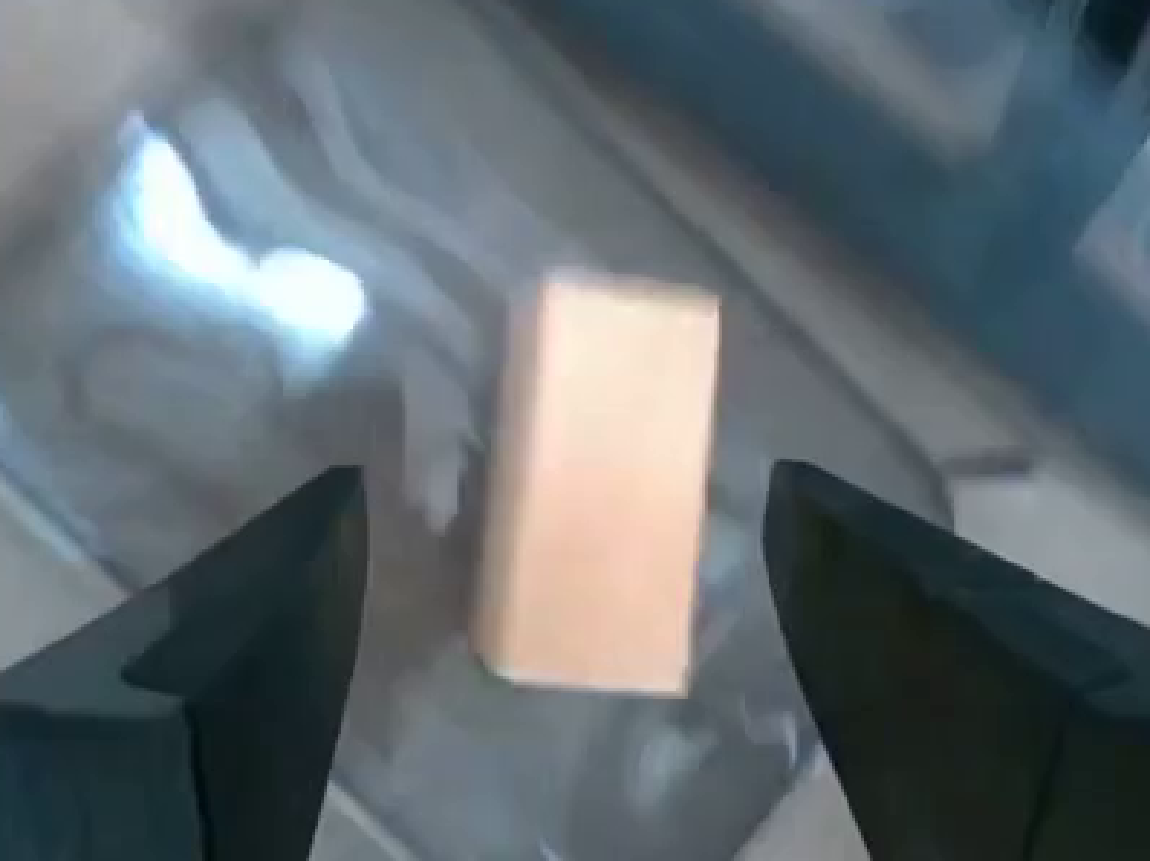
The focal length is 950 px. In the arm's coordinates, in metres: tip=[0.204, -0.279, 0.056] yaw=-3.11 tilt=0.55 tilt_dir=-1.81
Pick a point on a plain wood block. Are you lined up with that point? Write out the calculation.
Plain wood block: pixel (599, 483)
Spot straight below the gripper: (527, 510)
Offset right in the image ~ 0.011 m
Offset up in the image ~ 0.004 m
Image right, in the arm's axes = (cos(yaw), sin(yaw)) = (cos(-3.11), sin(-3.11)) = (-1.000, -0.032)
Image up, in the arm's axes = (-sin(yaw), cos(yaw)) = (0.032, -1.000)
Move = offset right * image right + offset up * image up = 0.011 * (-1.000, -0.032) + 0.004 * (0.032, -1.000) = (-0.011, -0.004) m
Target = tip + move = (0.204, -0.279) + (-0.011, -0.004) = (0.193, -0.283) m
Distance to move = sqrt((-0.011)**2 + (-0.004)**2) = 0.012 m
Lined up (within 0.02 m)? 0.012 < 0.02, so yes
